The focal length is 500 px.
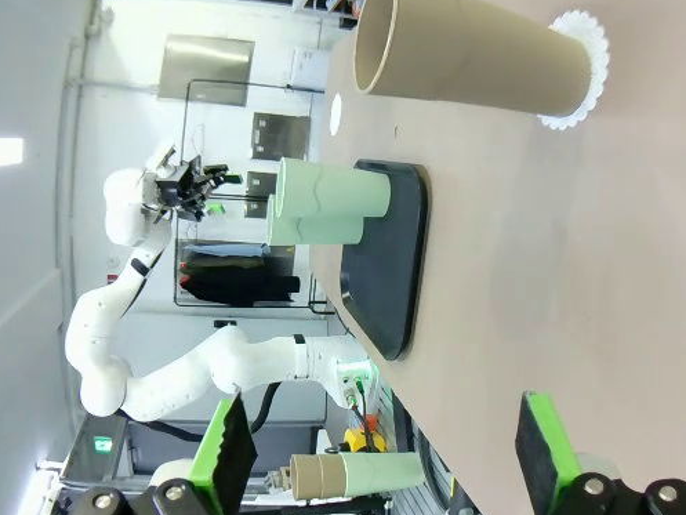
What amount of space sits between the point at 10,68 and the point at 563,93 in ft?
11.068

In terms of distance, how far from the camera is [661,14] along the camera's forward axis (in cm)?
24.4

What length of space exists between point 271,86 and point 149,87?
109.3cm

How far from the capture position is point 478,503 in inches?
17.16

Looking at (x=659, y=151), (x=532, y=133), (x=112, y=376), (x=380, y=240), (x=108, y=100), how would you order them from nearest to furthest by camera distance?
(x=659, y=151)
(x=532, y=133)
(x=380, y=240)
(x=112, y=376)
(x=108, y=100)

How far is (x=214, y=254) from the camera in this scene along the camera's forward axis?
4451 mm

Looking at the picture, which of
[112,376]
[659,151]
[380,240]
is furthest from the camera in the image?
[112,376]

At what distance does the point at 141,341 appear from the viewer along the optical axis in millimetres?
4421

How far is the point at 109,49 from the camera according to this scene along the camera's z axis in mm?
3877

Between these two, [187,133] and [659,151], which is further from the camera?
[187,133]

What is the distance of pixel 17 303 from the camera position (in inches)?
119.63

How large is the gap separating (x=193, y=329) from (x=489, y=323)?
4.394 meters

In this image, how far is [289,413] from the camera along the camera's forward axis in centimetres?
486.8

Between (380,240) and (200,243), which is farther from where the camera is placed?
(200,243)

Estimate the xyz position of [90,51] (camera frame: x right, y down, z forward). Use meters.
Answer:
(-2.280, -1.832, 3.836)

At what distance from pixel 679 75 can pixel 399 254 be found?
460 mm

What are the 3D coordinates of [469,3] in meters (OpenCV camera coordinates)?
(0.079, -0.163, 0.285)

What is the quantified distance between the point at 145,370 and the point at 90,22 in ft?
10.678

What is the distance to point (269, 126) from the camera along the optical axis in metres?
4.356

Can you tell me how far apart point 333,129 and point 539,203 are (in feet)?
2.642

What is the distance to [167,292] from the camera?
4431mm

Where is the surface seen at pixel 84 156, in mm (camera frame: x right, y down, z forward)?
(-2298, -895, 3992)

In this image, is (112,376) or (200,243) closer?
(112,376)
